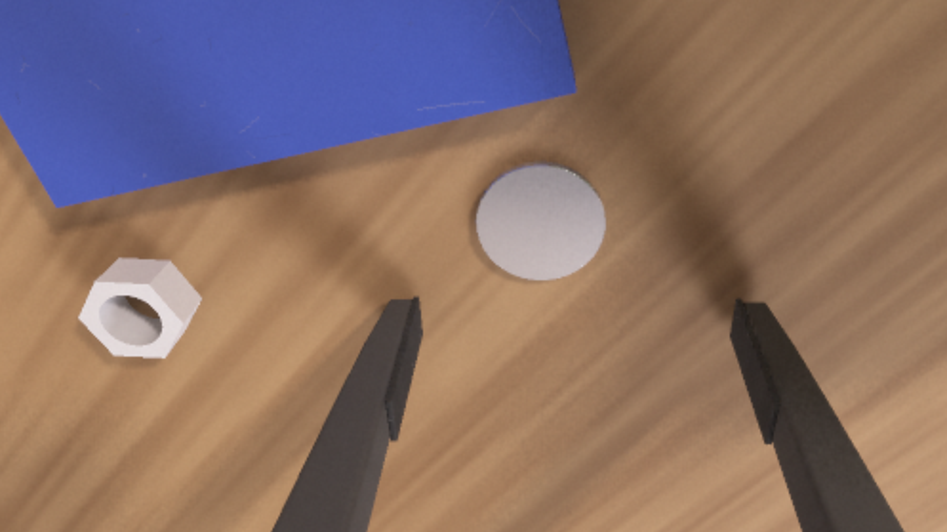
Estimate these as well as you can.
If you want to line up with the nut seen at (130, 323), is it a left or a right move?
left

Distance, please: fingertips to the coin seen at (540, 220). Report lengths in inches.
0.9

